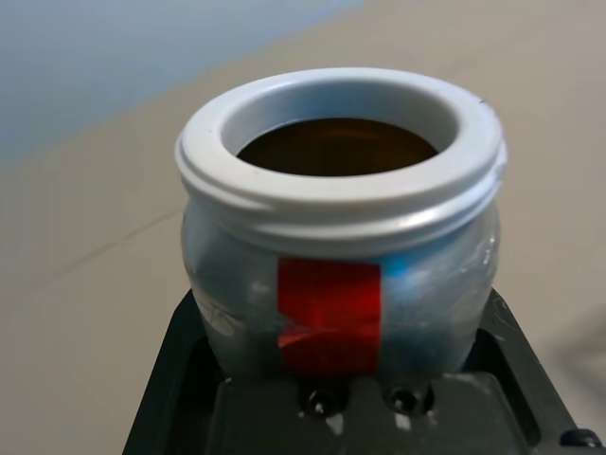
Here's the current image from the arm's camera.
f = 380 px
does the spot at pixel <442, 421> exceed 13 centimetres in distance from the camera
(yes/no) no
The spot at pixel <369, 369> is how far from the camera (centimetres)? 6.4 centimetres
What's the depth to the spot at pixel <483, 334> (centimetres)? 7.7 centimetres
